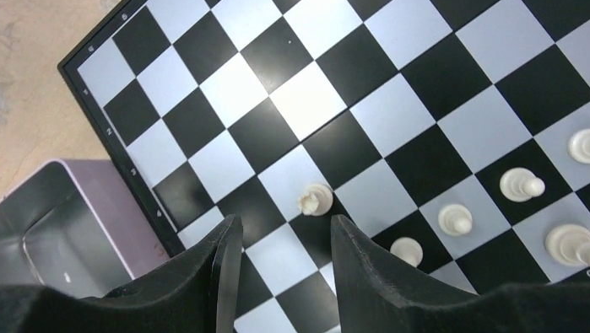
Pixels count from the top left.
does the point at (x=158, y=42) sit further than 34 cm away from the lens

No.

